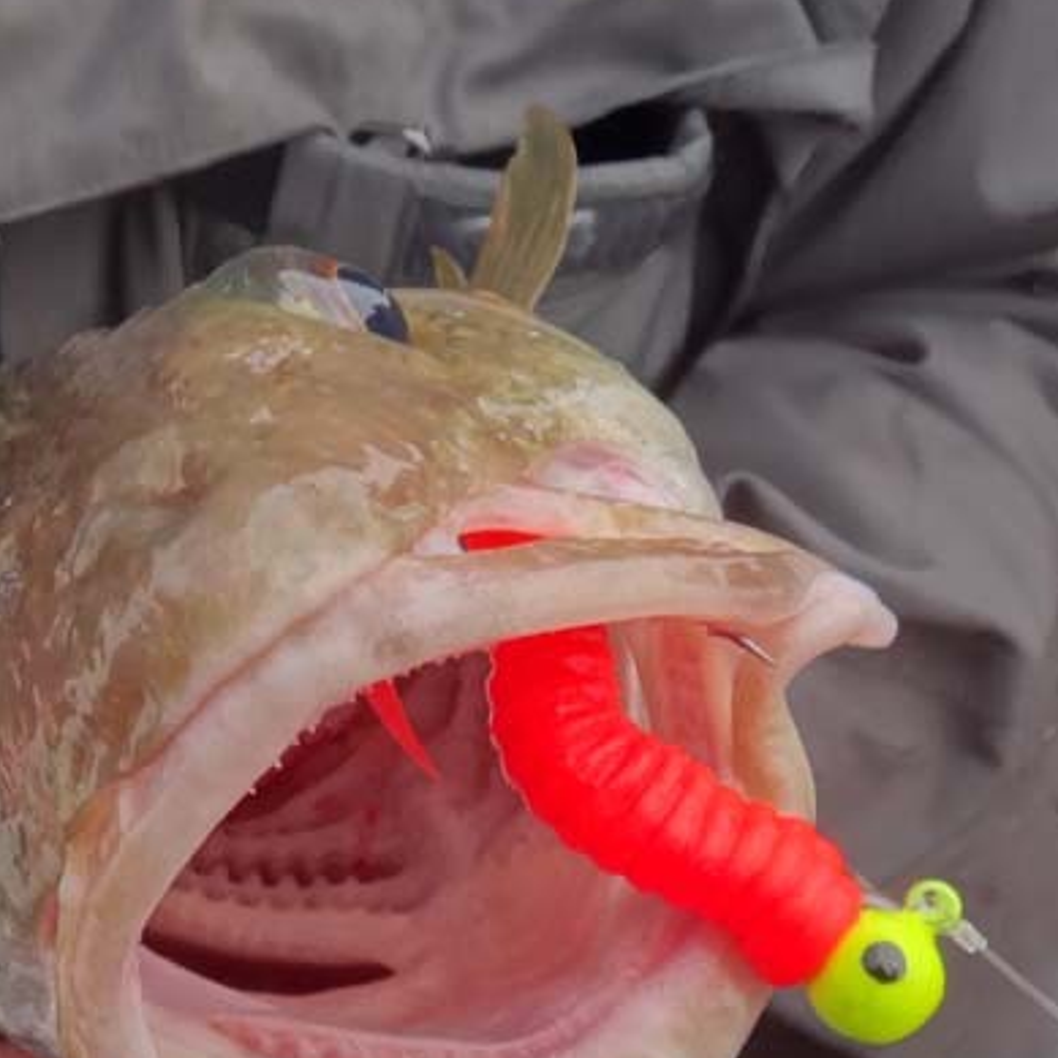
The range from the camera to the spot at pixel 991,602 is 0.706 m.
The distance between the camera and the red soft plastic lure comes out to 0.375 m.
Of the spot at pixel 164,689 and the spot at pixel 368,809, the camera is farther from the spot at pixel 368,809.
